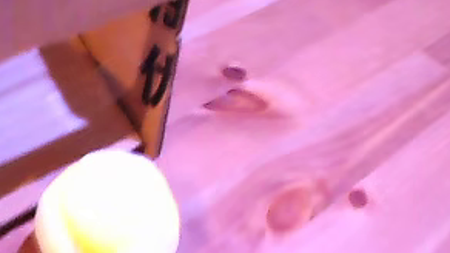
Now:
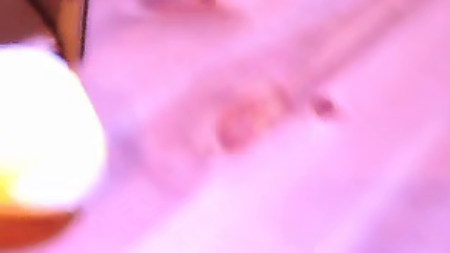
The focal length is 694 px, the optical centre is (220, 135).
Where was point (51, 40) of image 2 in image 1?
[136, 139]
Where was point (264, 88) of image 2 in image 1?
[308, 180]
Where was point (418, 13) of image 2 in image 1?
[442, 117]
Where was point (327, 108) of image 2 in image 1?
[361, 199]
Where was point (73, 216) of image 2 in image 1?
out of view
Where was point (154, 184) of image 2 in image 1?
out of view
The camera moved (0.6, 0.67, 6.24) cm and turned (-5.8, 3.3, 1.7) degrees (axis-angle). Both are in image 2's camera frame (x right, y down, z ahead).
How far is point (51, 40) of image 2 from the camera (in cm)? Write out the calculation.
Same point in image 1: (136, 139)
Lens distortion: small
With the camera's turn undone = (136, 139) rotated by (5.8, -3.3, -1.7) degrees = (94, 71)
Parallax in x = 94 − 51 = 43 px
Pixels from centre = 94 − 220 = -126 px
Depth = (focal length × move right − pixels from centre × move ahead) / parallax = (694 × 0.6 − (-126) × 6.24) / 43 = (416.4 − (-786.24)) / 43 = 1202.64 / 43 = 28.0 cm
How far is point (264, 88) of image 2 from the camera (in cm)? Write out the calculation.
Same point in image 1: (308, 180)
Lens distortion: small
With the camera's turn undone = (308, 180) rotated by (5.8, -3.3, -1.7) degrees = (268, 108)
Parallax in y = 108 − 88 = 20 px
Pixels from centre = 108 − 135 = -27 px
Depth = (focal length × move down − pixels from centre × move ahead) / parallax = (694 × 0.67 − (-27) × 6.24) / 20 = (464.98 − (-168.48)) / 20 = 633.46 / 20 = 31.7 cm
